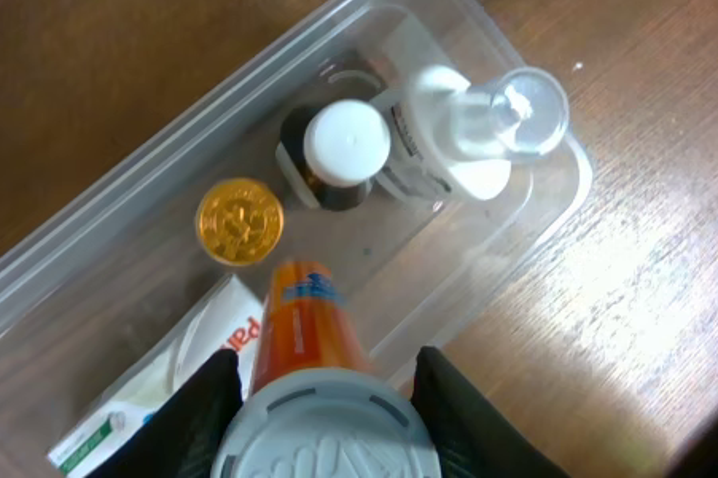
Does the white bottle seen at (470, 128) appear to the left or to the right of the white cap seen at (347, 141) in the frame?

right

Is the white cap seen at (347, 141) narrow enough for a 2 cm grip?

no

